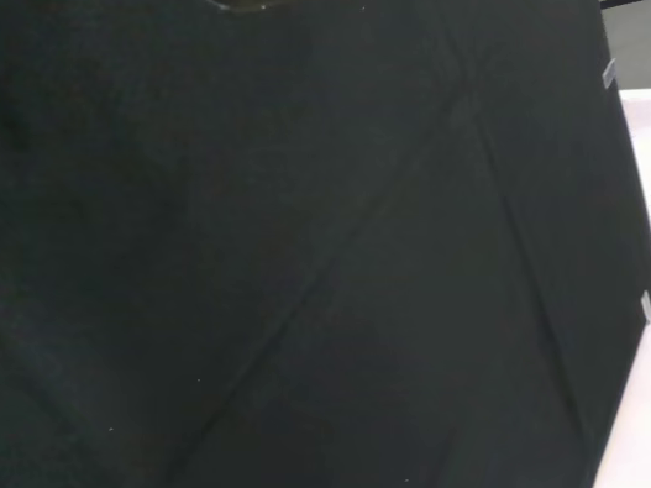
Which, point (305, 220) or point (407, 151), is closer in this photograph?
point (305, 220)

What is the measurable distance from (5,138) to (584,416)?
0.687 metres

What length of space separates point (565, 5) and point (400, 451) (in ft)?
1.637

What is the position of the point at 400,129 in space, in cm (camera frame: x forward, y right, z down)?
(53.3, 5.3, -8.1)

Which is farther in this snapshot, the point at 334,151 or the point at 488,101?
the point at 488,101

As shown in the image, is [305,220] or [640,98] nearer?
[305,220]

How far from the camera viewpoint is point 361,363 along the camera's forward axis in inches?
19.41

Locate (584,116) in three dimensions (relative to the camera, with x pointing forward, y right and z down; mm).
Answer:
(817, 280, -138)

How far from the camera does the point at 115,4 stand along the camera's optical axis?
1.147 feet

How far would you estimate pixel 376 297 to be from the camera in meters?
0.508

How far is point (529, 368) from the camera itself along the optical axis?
27.53 inches

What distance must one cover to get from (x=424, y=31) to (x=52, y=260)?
0.344 metres

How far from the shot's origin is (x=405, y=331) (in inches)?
21.10

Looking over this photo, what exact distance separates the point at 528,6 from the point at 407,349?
36.3 cm

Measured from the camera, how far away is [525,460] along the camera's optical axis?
69.0cm

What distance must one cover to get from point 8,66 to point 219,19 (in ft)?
0.406

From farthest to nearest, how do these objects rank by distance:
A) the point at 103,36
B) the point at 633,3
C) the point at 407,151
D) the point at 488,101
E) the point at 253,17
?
the point at 633,3 > the point at 488,101 > the point at 407,151 > the point at 253,17 > the point at 103,36

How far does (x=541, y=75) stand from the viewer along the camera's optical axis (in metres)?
0.728

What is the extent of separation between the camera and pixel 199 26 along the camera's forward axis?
389 mm

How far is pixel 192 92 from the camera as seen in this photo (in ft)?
1.258

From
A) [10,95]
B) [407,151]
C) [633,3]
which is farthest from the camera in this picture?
[633,3]

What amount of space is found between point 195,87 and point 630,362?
74.3cm

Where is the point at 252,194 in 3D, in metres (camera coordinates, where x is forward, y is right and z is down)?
(0.416, -0.040, -0.027)
